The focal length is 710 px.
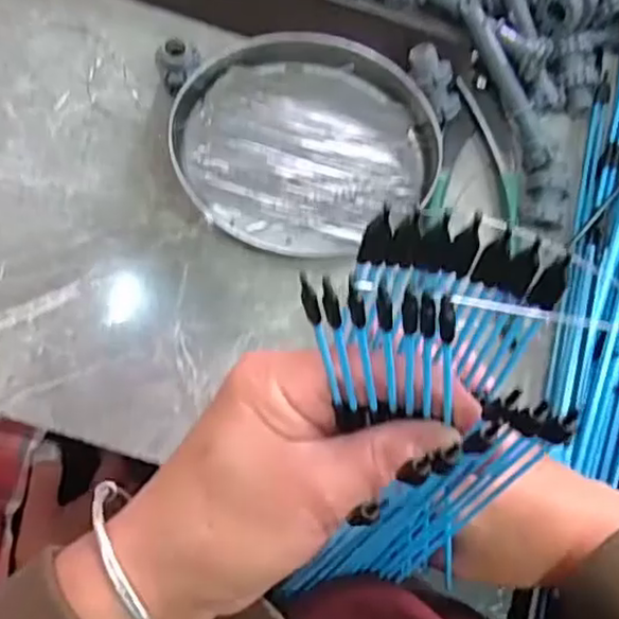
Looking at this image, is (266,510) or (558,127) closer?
(266,510)

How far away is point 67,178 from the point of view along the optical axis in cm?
37.6

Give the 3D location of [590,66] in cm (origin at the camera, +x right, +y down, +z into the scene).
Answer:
(15.7, -13.6, 39.4)

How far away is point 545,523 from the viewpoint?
0.295 metres

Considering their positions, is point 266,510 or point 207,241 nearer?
point 266,510

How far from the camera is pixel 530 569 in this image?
29.4 cm

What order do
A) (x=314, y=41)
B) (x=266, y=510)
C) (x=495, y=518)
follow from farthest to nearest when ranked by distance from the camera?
(x=314, y=41) > (x=495, y=518) > (x=266, y=510)

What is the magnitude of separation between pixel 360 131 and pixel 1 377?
0.228 meters

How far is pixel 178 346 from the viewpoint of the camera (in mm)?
370

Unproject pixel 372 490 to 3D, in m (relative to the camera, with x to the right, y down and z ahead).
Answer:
(0.019, 0.055, 0.216)

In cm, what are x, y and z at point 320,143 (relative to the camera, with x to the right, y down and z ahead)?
(0.6, -9.1, 38.7)

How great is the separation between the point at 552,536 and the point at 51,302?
26.4cm

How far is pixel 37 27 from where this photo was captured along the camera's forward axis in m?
0.380

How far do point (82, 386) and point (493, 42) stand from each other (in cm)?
27.8

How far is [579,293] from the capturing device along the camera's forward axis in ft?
1.216

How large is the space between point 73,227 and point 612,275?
281 mm

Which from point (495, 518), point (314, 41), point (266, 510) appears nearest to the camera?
point (266, 510)

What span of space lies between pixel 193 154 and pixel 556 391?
0.228 metres

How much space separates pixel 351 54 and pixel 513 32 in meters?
0.088

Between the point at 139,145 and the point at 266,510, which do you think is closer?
the point at 266,510

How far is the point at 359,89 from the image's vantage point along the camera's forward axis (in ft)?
1.279

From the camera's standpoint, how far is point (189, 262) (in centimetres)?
37.4

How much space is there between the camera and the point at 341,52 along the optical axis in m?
0.370
